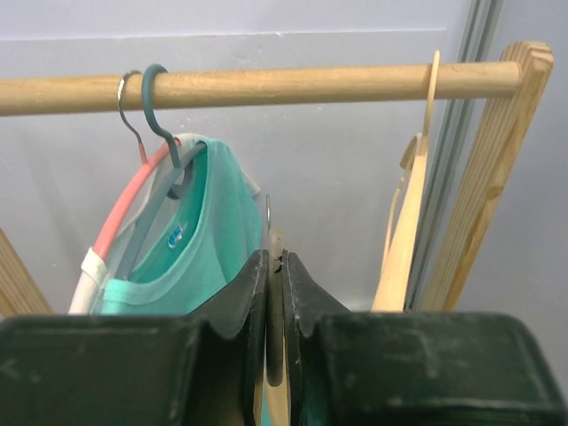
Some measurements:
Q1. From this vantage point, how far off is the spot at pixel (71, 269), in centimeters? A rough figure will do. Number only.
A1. 61

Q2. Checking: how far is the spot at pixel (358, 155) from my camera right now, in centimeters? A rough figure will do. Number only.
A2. 61

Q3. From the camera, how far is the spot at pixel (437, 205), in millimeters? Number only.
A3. 676

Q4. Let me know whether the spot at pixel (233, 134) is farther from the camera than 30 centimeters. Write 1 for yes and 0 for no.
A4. 1

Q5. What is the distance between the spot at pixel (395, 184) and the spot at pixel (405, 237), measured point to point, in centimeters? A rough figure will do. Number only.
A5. 44

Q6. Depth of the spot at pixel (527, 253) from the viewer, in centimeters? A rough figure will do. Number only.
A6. 50

